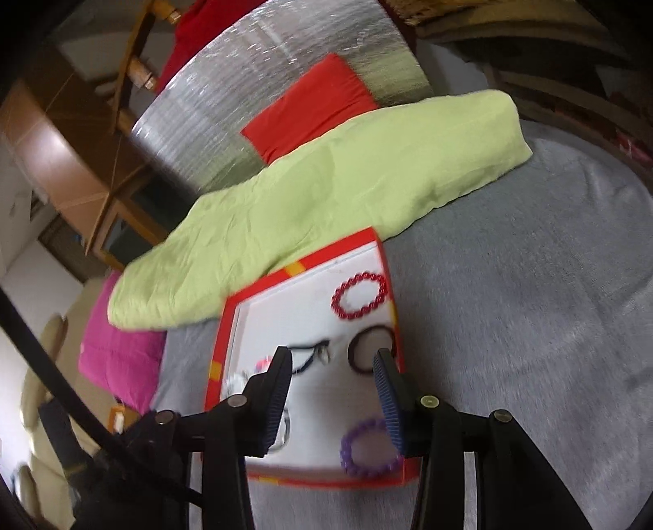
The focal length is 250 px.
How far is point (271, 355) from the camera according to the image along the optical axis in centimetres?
29.7

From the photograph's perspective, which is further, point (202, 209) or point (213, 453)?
point (202, 209)

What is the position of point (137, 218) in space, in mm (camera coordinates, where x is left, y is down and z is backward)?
(710, -192, -743)

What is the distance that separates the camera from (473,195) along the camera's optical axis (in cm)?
28.0

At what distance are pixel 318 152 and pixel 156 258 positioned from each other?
1.461 ft

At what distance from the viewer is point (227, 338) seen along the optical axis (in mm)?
364

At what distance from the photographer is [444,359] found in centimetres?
18.4

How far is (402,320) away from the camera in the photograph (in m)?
0.231

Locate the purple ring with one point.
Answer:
(368, 449)

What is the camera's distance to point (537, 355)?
0.136 metres

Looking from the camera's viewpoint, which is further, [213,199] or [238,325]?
[213,199]

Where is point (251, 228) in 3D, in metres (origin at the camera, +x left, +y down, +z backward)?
(0.114, -0.058, -0.372)

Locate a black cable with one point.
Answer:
(59, 387)

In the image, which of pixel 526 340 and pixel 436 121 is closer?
pixel 526 340

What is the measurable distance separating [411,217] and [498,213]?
0.110 metres

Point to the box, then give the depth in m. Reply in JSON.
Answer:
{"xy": [227, 326], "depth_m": 0.375}

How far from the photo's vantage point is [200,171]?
0.870 m

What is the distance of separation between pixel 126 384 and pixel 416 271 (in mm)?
674

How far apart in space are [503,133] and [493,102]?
4.4 centimetres

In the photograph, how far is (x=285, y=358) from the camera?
0.358 ft
